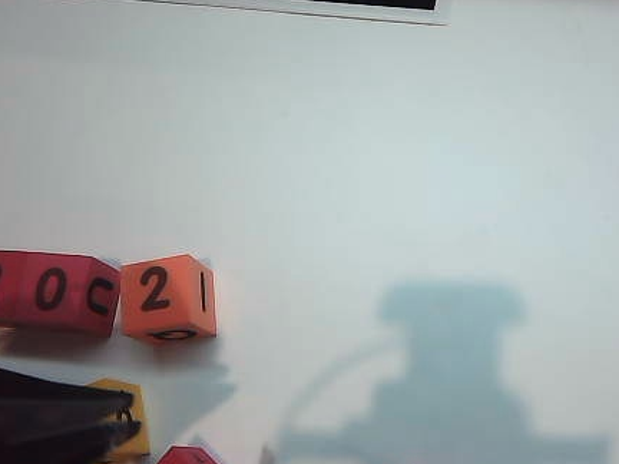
the orange cube span across = 6.6cm.
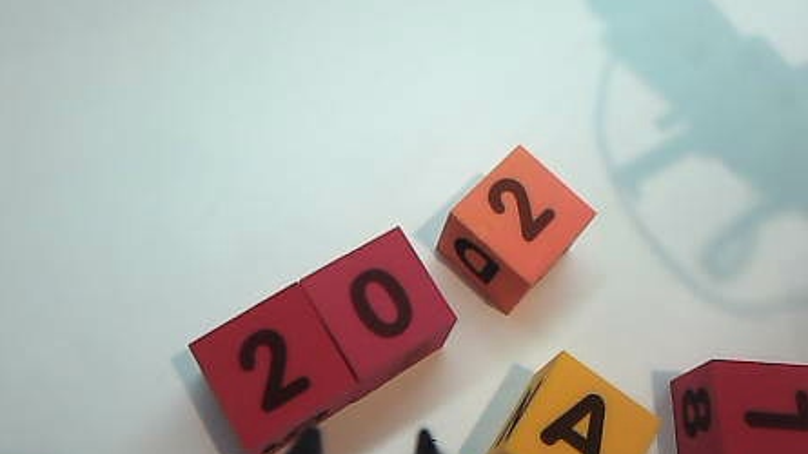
the orange block located at 518,222 span across = 7.1cm.
